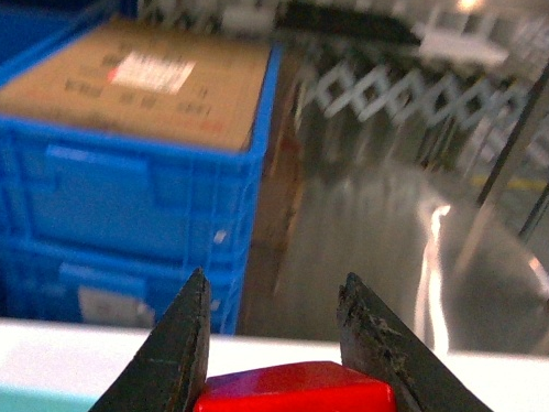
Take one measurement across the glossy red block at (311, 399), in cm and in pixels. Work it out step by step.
Real span ≈ 3.2 cm
Edges: (199, 399), (394, 399)
Apparent span = 394 − 199 = 195 px
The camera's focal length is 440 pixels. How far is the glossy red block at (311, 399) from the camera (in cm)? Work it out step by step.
Distance from the camera = focal length × real span / apparent span = 440 × 3.2 / 195 = 7.2 cm
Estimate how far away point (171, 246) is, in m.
0.501
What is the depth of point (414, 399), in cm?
6.5
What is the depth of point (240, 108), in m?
0.543
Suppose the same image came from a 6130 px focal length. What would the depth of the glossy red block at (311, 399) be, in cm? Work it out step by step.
Distance from the camera = focal length × real span / apparent span = 6130 × 3.2 / 195 = 100.6 cm
